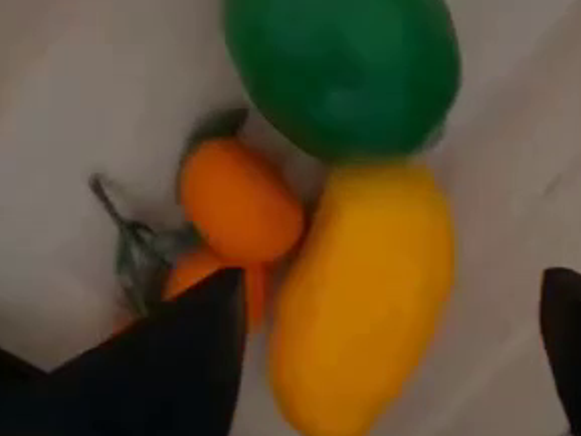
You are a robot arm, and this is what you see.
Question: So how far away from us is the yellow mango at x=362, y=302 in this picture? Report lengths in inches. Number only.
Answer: 8.9

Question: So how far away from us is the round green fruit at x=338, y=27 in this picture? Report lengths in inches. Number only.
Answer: 7.4

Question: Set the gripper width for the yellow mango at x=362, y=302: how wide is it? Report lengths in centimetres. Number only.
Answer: 5.8

